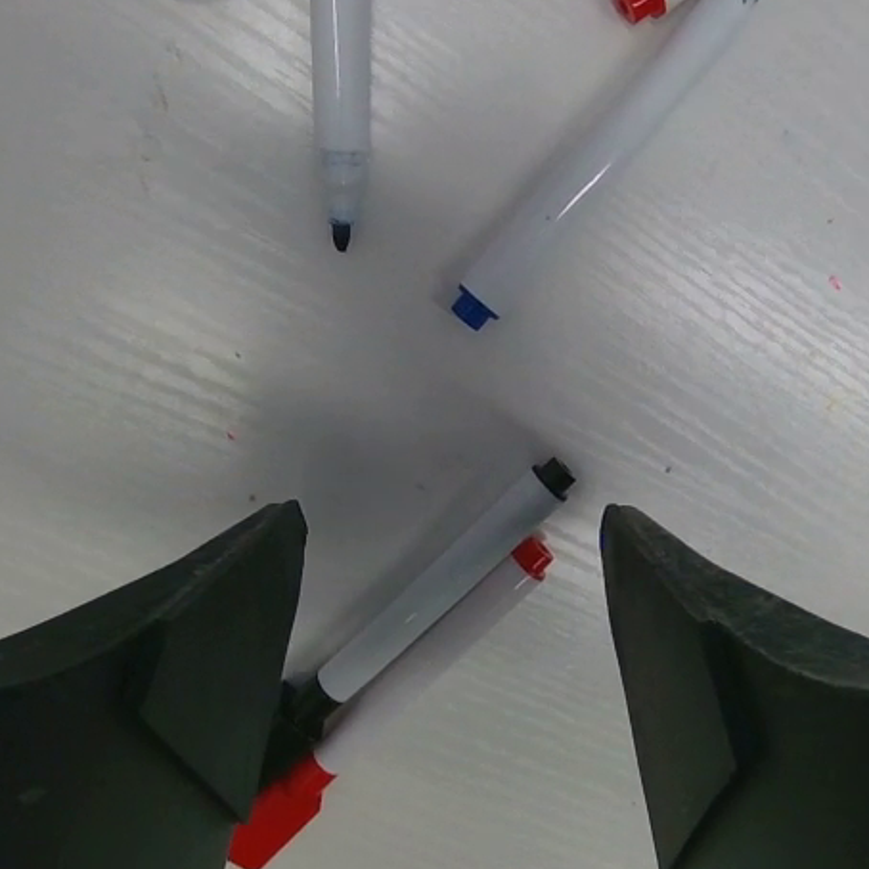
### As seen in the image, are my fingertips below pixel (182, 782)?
Nope

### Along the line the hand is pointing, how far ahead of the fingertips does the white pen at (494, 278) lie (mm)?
27mm

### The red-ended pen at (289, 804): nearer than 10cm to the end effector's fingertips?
Yep

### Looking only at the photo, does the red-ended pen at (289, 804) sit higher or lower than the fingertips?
Lower

